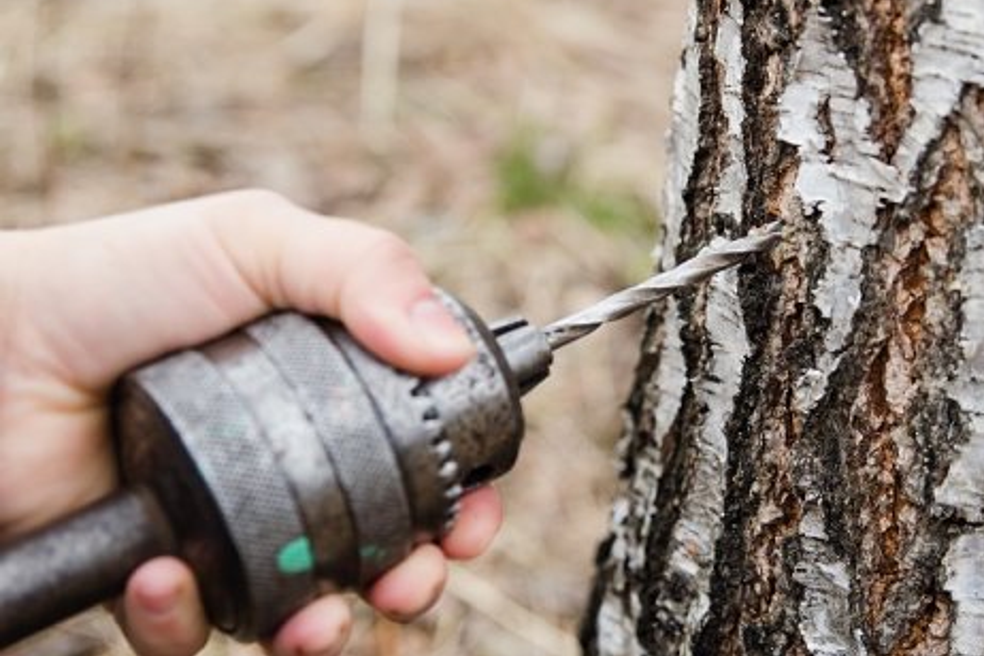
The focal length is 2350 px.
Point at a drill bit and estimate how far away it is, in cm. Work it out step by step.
Location: (663, 284)
Edge pixels: (548, 339), (780, 228)
Span in the image = sqrt((780 - 548)^2 + (339 - 228)^2) = 257 px
Actual span ≈ 5.6 cm
Distance = focal length * actual span / span in the image = 2350 * 5.6 / 257 = 51.2 cm
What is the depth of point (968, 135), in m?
0.482
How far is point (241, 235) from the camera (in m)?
0.551
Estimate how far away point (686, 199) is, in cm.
53.9
